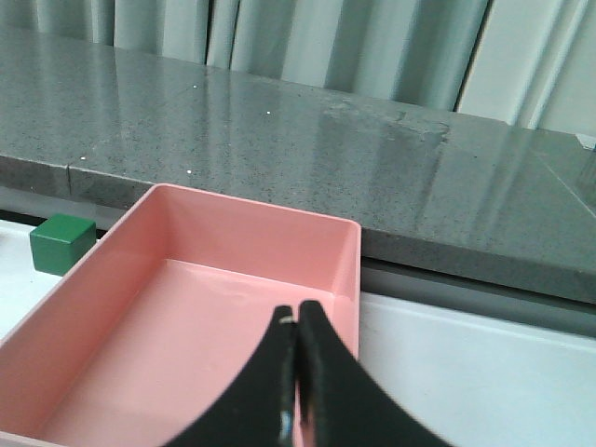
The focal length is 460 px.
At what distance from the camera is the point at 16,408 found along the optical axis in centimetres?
32.2

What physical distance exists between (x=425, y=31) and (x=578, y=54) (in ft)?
1.093

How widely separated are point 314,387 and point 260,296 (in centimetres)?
46.3

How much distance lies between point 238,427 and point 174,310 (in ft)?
1.466

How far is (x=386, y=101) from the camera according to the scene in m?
1.084

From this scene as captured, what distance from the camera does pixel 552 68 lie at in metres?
1.009

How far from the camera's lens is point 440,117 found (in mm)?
1035

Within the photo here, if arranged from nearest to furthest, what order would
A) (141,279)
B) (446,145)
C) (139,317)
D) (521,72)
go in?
(139,317) → (141,279) → (446,145) → (521,72)

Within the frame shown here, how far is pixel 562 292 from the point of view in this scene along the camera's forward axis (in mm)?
548

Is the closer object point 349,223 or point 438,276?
point 349,223

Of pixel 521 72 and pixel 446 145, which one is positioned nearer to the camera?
pixel 446 145

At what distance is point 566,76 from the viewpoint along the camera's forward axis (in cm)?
103.2

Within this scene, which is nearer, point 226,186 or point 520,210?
point 226,186

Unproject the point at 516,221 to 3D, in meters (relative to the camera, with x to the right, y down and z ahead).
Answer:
(0.297, 0.011, 0.621)

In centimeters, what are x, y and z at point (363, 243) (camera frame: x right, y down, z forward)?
(8.1, 3.6, 54.2)

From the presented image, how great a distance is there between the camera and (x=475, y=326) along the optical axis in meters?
0.559

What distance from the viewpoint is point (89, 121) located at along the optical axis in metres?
0.669

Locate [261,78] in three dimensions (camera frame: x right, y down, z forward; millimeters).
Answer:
(-79, -313, 1074)

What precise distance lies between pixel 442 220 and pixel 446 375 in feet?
0.631

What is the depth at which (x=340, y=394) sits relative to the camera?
74mm

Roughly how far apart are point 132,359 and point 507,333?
428 mm

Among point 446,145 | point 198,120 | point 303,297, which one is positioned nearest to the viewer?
point 303,297

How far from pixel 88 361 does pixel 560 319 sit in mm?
535
